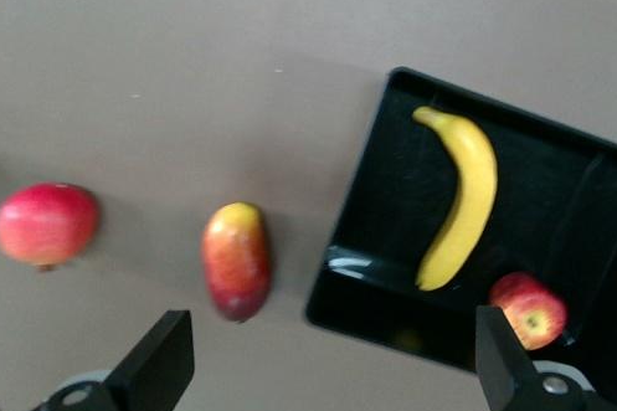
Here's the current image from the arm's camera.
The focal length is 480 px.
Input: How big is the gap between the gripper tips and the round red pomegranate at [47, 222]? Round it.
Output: I'd put it at 0.39 metres.
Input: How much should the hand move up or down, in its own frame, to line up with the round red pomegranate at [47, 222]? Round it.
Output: It's 0.04 metres down.
